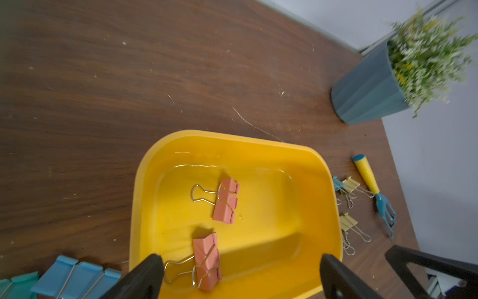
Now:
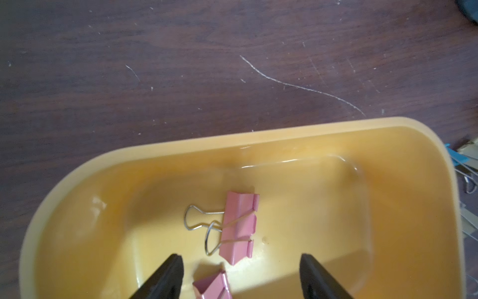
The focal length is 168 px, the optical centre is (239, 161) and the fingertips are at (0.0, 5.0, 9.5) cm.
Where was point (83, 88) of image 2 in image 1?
[139, 100]
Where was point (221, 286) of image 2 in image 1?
[212, 242]
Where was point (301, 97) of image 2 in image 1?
[263, 136]
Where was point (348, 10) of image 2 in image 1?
[286, 100]
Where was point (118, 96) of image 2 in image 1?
[160, 110]
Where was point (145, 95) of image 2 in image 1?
[177, 113]
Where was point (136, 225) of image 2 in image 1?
[158, 193]
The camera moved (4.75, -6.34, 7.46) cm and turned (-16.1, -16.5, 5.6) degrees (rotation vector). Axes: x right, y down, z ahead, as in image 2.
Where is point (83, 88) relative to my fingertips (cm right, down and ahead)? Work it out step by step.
Match in image 1: (139, 100)
Lens distortion: small
Without the rotation = (139, 100) rotated by (16.1, 16.5, -5.6) degrees = (180, 60)
Shift in x = 180 − 83 = 97 px
Pixels from centre = 180 − 239 = -59 px
Depth = (focal length × move right − pixels from centre × move ahead) ÷ shift = (168 × 4.75 − (-59) × 7.46) ÷ 97 = (798 − (-440.14)) ÷ 97 = 1238.14 ÷ 97 = 12.8 cm
Right of the camera ≈ -11.9 cm
Down from the camera ≈ -5.3 cm
Offset = (right, down, depth) − fingertips = (-11.9, -5.3, 12.8) − (0.0, 5.0, 9.5) = (-11.9, -10.3, 3.3) cm
Between the fingers? no
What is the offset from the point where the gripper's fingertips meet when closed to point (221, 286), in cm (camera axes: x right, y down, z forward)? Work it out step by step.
Match in image 1: (212, 242)
Lens distortion: small
Without the rotation = (212, 242) rotated by (16.1, 16.5, -5.6) degrees = (266, 189)
Shift in y = 189 − 286 = -97 px
Pixels from centre = 189 − 161 = 28 px
Depth = (focal length × move down − pixels from centre × move ahead) ÷ shift = (168 × (-6.34) − 28 × 7.46) ÷ (-97) = (-1065.12 − 208.88) ÷ (-97) = -1274 ÷ (-97) = 13.1 cm
Right of the camera ≈ -1.4 cm
Down from the camera ≈ 9.0 cm
Offset = (right, down, depth) − fingertips = (-1.4, 9.0, 13.1) − (0.0, 5.0, 9.5) = (-1.4, 4.0, 3.6) cm
Between the fingers? no
